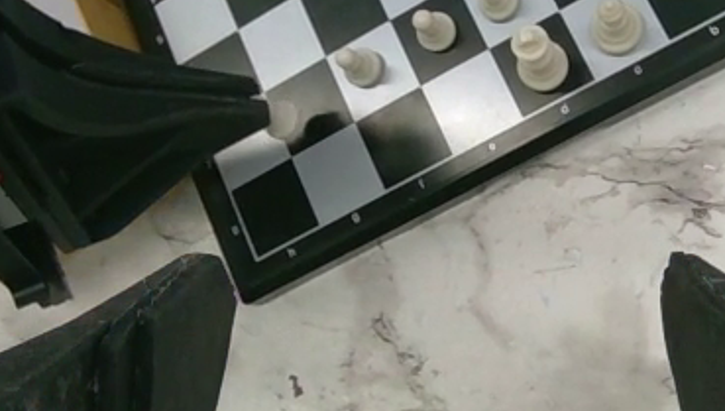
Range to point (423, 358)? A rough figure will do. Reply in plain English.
Somewhere near 355 mm.
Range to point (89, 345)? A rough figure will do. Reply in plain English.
Somewhere near 106 mm.
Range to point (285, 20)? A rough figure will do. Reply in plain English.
Somewhere near 370 mm.
